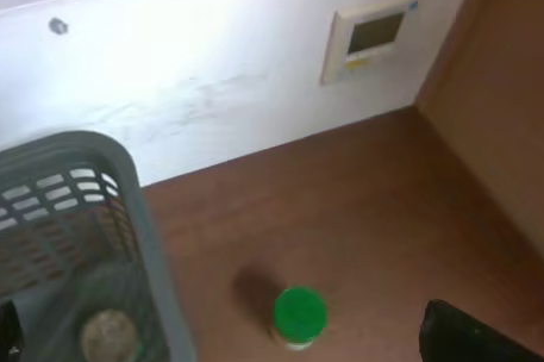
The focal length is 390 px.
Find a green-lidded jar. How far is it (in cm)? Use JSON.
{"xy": [300, 304], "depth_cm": 48.3}
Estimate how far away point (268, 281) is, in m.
0.586
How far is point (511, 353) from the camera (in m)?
0.068
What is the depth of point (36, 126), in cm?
50.5
